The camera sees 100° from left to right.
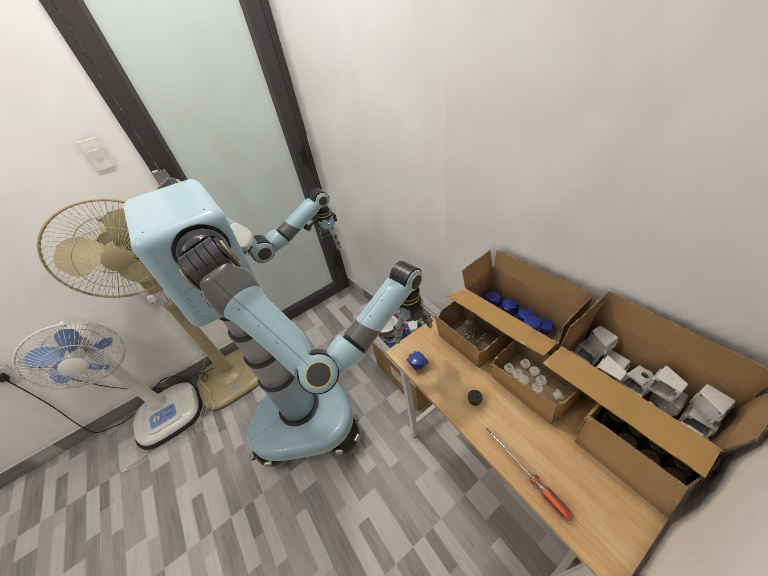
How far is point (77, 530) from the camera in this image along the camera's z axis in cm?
154.4

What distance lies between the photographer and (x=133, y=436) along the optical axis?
6.109 feet

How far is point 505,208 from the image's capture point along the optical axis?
3.420 feet

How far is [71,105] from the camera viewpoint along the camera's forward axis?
120.9cm

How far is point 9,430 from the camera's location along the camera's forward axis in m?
1.634

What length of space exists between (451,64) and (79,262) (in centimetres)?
146.1

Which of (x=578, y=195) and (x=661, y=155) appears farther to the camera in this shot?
(x=578, y=195)

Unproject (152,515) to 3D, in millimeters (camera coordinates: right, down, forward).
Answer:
(-1118, 1099, 1547)

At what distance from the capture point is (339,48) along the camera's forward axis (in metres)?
1.224

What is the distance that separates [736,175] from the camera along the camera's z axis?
1.989ft

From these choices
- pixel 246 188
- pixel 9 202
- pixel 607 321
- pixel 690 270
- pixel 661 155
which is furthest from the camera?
pixel 246 188

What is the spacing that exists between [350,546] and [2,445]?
1867 mm

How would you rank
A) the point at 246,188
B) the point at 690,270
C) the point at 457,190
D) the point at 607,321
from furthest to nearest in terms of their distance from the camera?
the point at 246,188, the point at 457,190, the point at 607,321, the point at 690,270

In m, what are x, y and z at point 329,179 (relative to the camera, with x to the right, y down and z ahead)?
(-0.316, -0.630, 1.860)

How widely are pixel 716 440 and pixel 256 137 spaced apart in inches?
80.15

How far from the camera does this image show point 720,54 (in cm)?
54.4

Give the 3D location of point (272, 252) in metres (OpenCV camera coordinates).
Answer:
(-0.449, -0.143, 1.289)

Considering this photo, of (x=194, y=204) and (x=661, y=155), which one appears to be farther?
(x=194, y=204)

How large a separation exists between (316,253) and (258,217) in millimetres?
480

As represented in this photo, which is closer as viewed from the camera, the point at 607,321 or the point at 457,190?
the point at 607,321

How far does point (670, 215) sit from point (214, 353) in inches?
81.44

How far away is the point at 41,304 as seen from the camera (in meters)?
1.455

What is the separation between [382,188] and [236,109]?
0.795 metres
